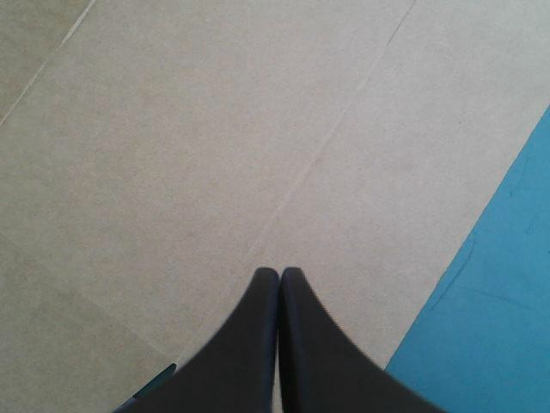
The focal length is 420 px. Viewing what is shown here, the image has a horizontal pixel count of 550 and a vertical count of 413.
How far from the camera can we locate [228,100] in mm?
276

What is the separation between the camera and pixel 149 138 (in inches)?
10.89

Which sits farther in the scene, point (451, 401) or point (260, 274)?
point (451, 401)

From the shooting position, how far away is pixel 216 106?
276 millimetres

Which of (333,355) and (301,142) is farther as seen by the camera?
(301,142)

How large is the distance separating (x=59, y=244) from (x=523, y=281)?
27.9 cm

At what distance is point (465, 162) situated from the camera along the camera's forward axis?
25.5 centimetres

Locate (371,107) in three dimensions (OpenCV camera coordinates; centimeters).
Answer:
(6.1, -4.9, 26.5)

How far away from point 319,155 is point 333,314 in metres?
0.096

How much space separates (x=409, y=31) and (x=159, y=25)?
0.164 meters

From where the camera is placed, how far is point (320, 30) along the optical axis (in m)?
0.276

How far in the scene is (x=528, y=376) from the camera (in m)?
0.235

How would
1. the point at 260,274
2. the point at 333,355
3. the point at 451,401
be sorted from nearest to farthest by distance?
the point at 333,355, the point at 260,274, the point at 451,401

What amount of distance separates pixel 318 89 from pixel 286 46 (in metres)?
0.037

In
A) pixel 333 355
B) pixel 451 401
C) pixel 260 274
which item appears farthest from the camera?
pixel 451 401

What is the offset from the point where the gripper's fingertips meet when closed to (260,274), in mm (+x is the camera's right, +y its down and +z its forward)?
(-5, -9, -10)

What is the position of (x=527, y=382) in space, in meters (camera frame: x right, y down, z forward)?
(0.139, 0.107, 0.235)

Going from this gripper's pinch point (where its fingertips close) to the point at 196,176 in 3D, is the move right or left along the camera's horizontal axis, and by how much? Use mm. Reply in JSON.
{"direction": "left", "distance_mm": 51}

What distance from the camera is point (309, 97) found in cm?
27.0

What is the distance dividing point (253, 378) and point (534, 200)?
0.239m

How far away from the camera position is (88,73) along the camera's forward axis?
288 mm

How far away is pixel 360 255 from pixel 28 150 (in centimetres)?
22.5

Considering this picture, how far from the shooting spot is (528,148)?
9.95 inches

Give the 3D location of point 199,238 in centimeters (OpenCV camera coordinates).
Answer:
(-4.6, 3.2, 26.3)

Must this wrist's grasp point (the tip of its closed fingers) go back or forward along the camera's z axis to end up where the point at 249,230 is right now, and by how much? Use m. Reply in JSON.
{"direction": "forward", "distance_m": 0.139}

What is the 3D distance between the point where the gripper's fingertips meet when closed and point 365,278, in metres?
0.140

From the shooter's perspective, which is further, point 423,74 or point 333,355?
point 423,74
